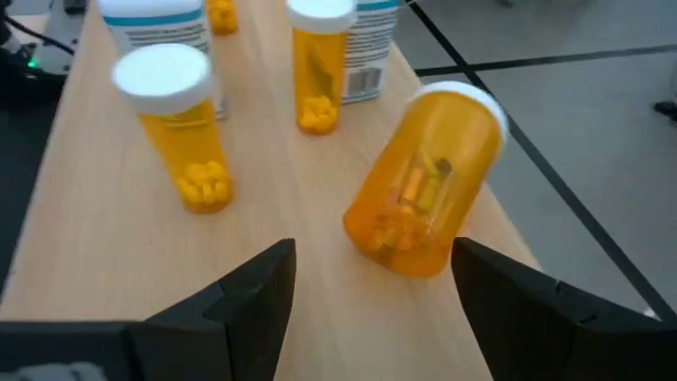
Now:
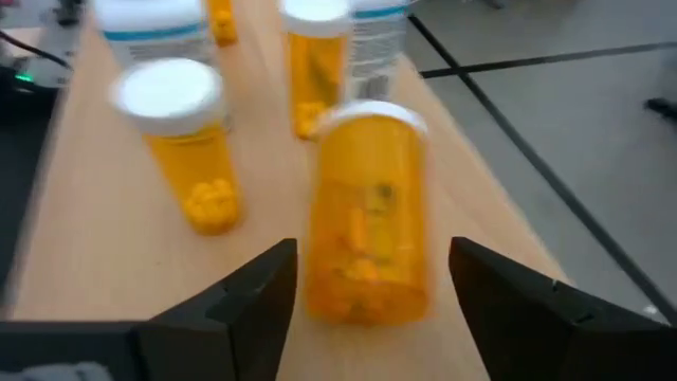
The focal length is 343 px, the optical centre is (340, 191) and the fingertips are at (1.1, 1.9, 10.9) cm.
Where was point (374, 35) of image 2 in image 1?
[369, 27]
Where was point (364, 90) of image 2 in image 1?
[358, 82]
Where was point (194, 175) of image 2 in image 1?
[187, 156]
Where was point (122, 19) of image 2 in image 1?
[121, 4]
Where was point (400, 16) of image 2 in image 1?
[395, 8]
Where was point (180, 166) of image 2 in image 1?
[174, 146]
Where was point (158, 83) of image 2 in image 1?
[151, 64]
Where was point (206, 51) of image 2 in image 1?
[205, 40]
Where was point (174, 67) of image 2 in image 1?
[167, 50]
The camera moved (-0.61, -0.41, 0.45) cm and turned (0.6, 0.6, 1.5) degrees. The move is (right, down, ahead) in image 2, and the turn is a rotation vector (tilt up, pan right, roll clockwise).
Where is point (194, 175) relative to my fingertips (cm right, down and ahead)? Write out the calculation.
Same point in image 1: (187, 156)
Lens distortion: small
With the camera's turn undone = (187, 156) rotated by (-0.6, -0.6, -1.5) degrees = (182, 164)
Parallax in x = 182 − 194 = -12 px
Pixels from centre = 182 − 340 = -158 px
Depth = (focal length × move right − pixels from centre × move ahead) / parallax = (343 × (-0.61) − (-158) × 0.45) / (-12) = (-209.23 − (-71.1)) / (-12) = -138.13 / (-12) = 11.5 cm
Right of the camera = (x − centre x) × depth / focal length = (194 − 340) × 11.5 / 343 = -4.9 cm
Down from the camera = (y − centre y) × depth / focal length = (175 − 191) × 11.5 / 343 = -0.5 cm
Offset = (right, down, depth) − fingertips = (-4.9, -0.5, 11.5) − (1.1, 1.9, 10.9) = (-6.0, -2.4, 0.6) cm
Would closing now pinch that exact spot? no
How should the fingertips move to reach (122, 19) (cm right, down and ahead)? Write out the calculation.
Same point in image 1: (121, 4)
Lens distortion: small
With the camera's turn undone = (121, 4) rotated by (-0.6, -0.6, -1.5) degrees = (112, 13)
Parallax in x = 112 − 122 = -10 px
Pixels from centre = 112 − 340 = -228 px
Depth = (focal length × move right − pixels from centre × move ahead) / parallax = (343 × (-0.61) − (-228) × 0.45) / (-10) = (-209.23 − (-102.6)) / (-10) = -106.63 / (-10) = 10.7 cm
Right of the camera = (x − centre x) × depth / focal length = (122 − 340) × 10.7 / 343 = -6.8 cm
Down from the camera = (y − centre y) × depth / focal length = (19 − 191) × 10.7 / 343 = -5.4 cm
Offset = (right, down, depth) − fingertips = (-6.8, -5.4, 10.7) − (1.1, 1.9, 10.9) = (-7.9, -7.3, -0.2) cm
Would closing now pinch that exact spot? no
